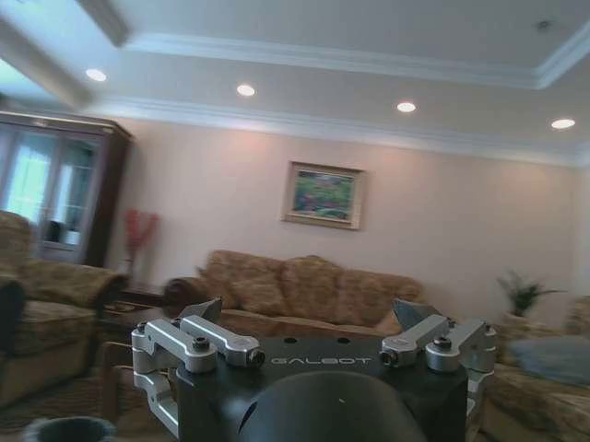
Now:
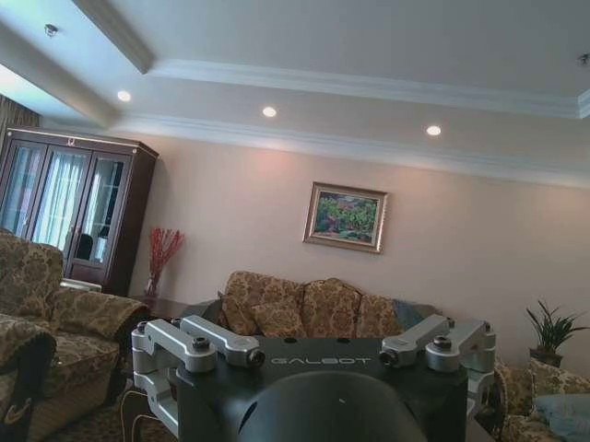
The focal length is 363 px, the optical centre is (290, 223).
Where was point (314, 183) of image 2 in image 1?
[292, 163]
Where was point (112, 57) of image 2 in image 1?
[84, 28]
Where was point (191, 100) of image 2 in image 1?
[166, 79]
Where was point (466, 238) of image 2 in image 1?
[439, 213]
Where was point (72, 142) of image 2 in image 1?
[40, 122]
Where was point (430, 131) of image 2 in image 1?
[403, 107]
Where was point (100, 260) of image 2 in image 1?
[73, 242]
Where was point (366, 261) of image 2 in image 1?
[344, 238]
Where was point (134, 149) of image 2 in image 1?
[107, 129]
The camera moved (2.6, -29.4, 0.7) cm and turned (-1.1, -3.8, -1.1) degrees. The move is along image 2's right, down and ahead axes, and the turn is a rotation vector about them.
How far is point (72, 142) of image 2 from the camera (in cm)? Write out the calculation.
In image 1: (40, 122)
Lens distortion: small
With the camera's turn undone = (40, 122) rotated by (1.1, 3.8, 1.1) degrees = (75, 114)
Parallax in y = 114 - 142 = -28 px
Pixels from centre = 114 - 223 = -109 px
Depth = (focal length * move down - pixels from centre * move ahead) / parallax = (363 * (-29.4) - (-109) * 0.7) / (-28) = (-10672.2 - (-76.3)) / (-28) = -10595.9 / (-28) = 378.4 cm
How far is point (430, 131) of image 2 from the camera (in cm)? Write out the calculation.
In image 1: (403, 107)
Lens distortion: small
With the camera's turn undone = (403, 107) rotated by (1.1, 3.8, 1.1) degrees = (433, 99)
Parallax in y = 99 - 131 = -32 px
Pixels from centre = 99 - 223 = -124 px
Depth = (focal length * move down - pixels from centre * move ahead) / parallax = (363 * (-29.4) - (-124) * 0.7) / (-32) = (-10672.2 - (-86.8)) / (-32) = -10585.4 / (-32) = 330.8 cm
